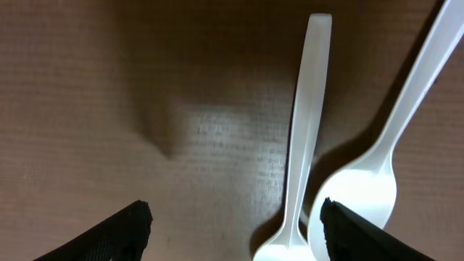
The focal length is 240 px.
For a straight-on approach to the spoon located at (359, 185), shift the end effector 0.06 meters right and 0.00 meters up.
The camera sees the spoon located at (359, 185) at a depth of 0.11 meters.
